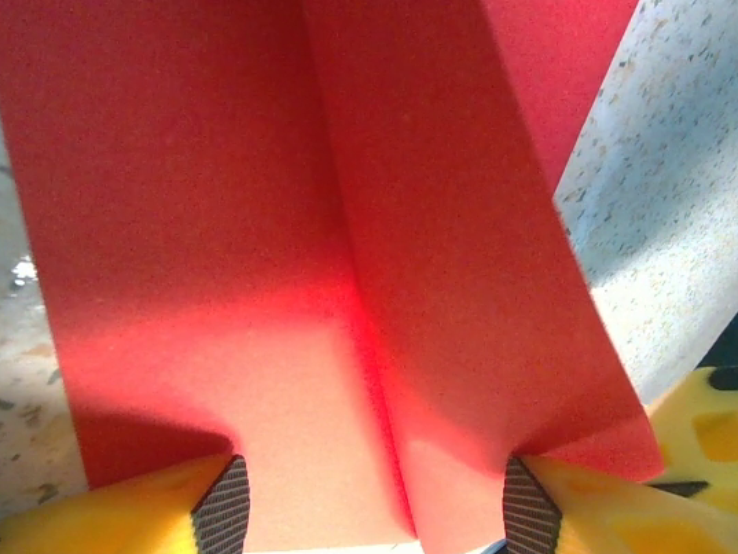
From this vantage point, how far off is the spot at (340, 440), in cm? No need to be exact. Roughly 11 cm from the viewpoint.
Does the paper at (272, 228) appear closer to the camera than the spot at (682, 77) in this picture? yep
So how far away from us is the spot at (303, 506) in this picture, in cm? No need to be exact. Somewhere near 12 cm.
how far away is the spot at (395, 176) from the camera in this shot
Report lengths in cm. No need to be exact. Around 7 cm.
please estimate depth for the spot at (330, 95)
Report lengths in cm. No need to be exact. The spot at (330, 95) sits about 6 cm away.
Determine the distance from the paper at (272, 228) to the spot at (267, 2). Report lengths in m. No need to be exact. Close to 0.03 m.
